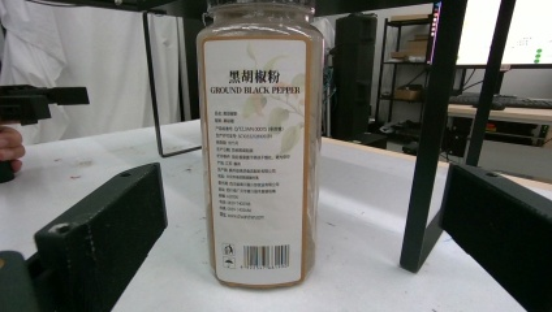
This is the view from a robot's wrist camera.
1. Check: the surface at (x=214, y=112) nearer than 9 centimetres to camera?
no
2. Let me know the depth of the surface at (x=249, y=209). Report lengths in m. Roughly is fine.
0.16 metres
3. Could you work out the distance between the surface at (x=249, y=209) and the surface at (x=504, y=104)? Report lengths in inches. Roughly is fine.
49 inches
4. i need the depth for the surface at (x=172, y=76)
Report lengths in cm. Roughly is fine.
187 centimetres
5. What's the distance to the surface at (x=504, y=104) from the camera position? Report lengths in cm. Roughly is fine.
104 centimetres
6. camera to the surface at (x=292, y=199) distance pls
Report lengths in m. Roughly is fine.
0.16 metres
